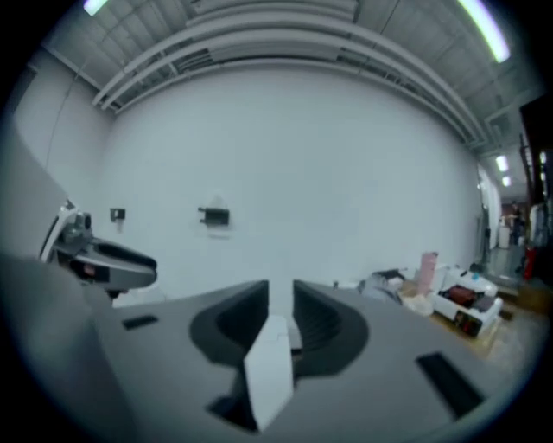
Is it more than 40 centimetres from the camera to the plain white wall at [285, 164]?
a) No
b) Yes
b)
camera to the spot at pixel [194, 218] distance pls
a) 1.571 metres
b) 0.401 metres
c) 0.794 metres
c)
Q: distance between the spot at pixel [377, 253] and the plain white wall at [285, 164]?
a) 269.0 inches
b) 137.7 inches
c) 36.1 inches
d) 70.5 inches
c)
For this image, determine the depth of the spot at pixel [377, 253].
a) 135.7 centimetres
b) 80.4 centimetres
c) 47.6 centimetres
b)
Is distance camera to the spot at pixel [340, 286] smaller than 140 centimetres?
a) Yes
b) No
a)
